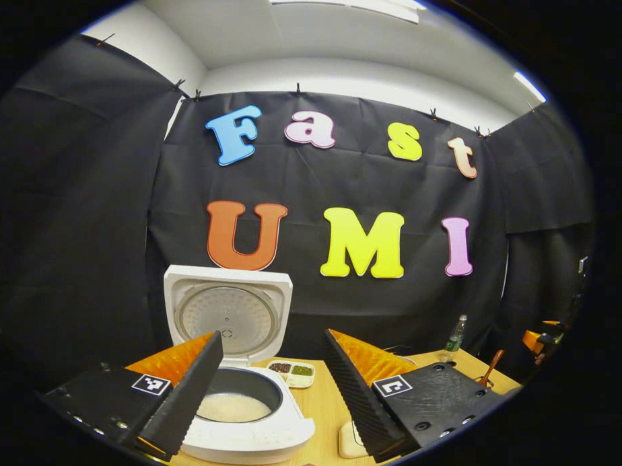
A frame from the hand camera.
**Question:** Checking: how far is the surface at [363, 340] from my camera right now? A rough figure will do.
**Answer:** 74 cm

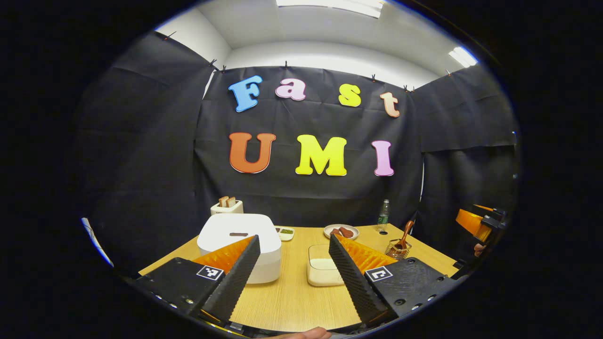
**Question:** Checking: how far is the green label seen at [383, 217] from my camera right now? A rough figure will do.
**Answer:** 69 cm

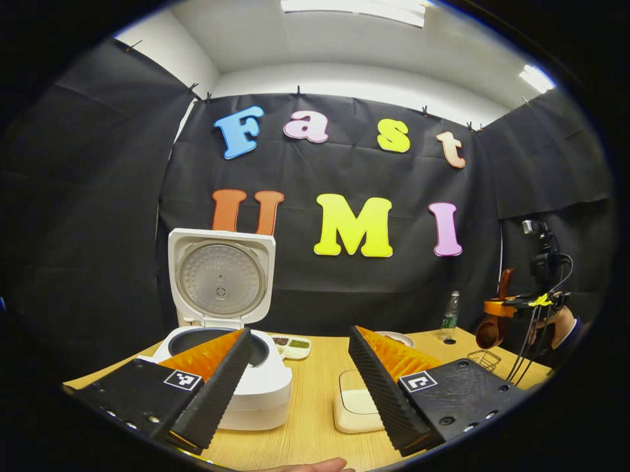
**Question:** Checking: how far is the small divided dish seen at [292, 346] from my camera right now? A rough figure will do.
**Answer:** 58 cm

